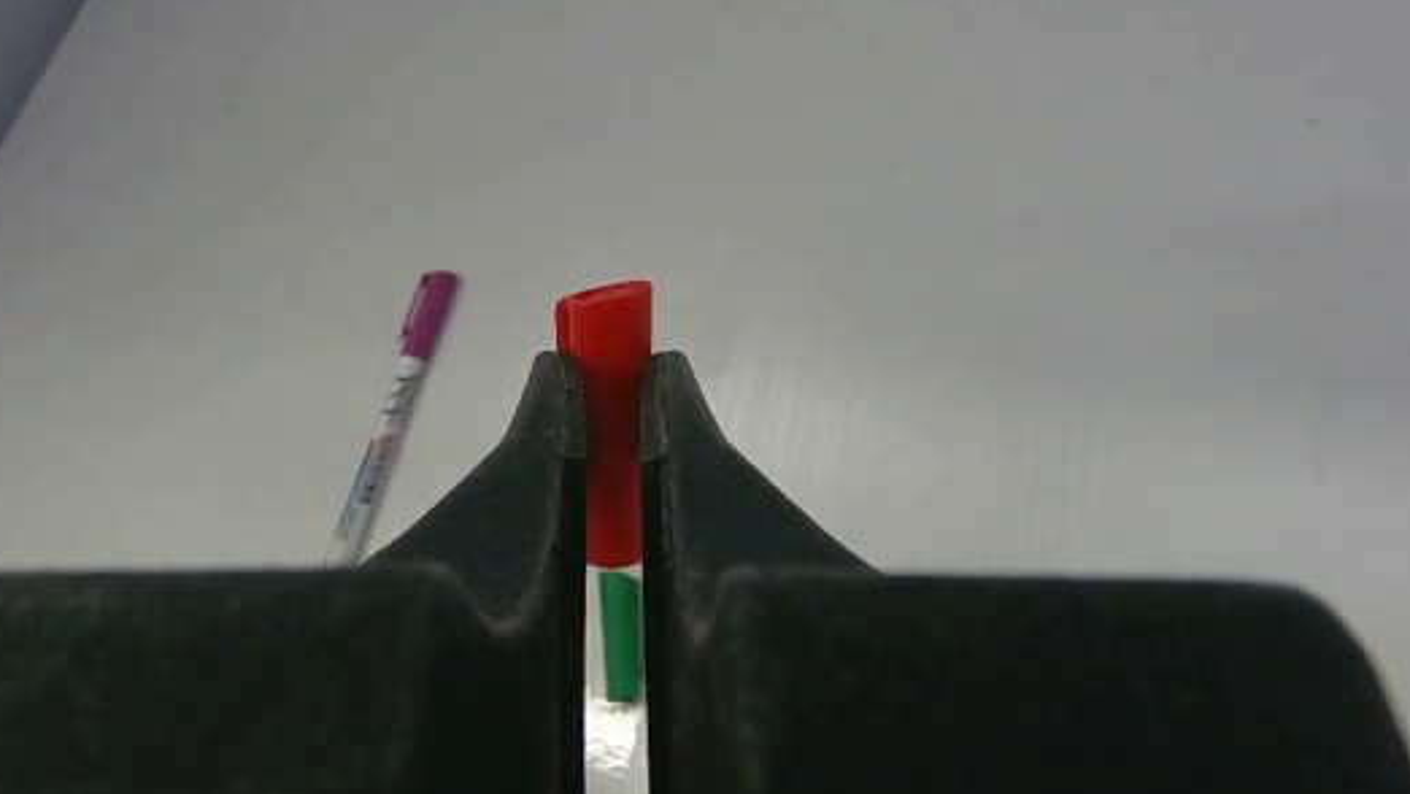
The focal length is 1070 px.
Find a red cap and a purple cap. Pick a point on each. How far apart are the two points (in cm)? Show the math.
Red cap: at (598, 322), depth: about 13.8 cm
Purple cap: at (430, 303), depth: about 45.6 cm
Gap in the image plane: about 8.1 cm
Depth gap = 45.6 - 13.8 = 31.8 cm
Total distance = sqrt(gap in the image plane^2 + depth gap^2) = sqrt(8.1^2 + 31.8^2) = 32.8 cm
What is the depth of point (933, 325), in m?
0.357
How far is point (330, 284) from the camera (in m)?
0.505
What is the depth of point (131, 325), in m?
0.561
